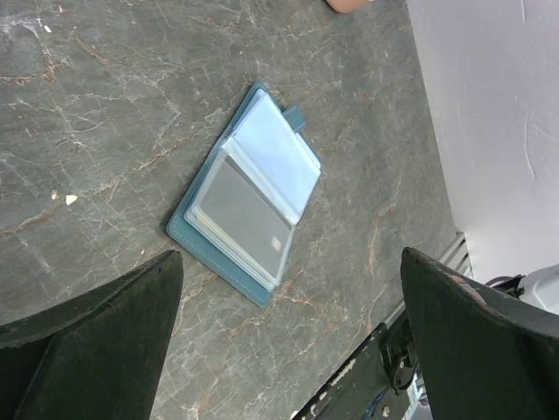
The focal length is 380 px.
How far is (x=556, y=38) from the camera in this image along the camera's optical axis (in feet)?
1.839

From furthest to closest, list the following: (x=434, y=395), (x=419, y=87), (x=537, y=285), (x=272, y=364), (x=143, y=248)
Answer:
(x=419, y=87) > (x=537, y=285) > (x=272, y=364) > (x=143, y=248) > (x=434, y=395)

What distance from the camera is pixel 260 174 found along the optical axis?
0.297 meters

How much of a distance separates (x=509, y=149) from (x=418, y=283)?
0.637 metres

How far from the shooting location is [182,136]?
26.1 cm

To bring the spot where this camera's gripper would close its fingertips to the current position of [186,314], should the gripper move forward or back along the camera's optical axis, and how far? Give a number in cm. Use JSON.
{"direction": "forward", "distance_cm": 9.6}

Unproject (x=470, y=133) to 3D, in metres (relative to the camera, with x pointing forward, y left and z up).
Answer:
(0.666, -0.345, 0.138)

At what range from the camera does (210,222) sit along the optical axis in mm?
251

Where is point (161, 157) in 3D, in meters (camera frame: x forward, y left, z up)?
(0.246, 0.076, 0.034)

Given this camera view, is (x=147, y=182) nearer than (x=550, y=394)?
No

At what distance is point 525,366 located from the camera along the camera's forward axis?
0.067m

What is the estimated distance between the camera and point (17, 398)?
0.062 m

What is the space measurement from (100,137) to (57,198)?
0.140 feet

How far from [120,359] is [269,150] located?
228mm

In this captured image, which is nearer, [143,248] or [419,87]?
[143,248]

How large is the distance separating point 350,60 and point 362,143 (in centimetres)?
10.5

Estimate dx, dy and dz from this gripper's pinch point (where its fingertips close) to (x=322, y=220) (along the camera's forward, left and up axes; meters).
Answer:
(0.223, -0.039, 0.009)

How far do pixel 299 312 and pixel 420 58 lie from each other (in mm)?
569

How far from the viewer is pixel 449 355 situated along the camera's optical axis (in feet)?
0.328

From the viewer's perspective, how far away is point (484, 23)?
0.613 m

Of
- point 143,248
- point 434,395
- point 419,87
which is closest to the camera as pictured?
point 434,395

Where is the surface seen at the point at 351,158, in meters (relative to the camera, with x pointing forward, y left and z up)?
(0.431, -0.083, 0.059)

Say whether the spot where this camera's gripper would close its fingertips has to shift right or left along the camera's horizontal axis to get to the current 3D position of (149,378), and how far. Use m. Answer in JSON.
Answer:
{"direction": "left", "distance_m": 0.044}

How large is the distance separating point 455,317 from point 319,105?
32.8 centimetres

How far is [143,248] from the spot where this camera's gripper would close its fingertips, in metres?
0.117

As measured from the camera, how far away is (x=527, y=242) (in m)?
0.659

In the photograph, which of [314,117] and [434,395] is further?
[314,117]
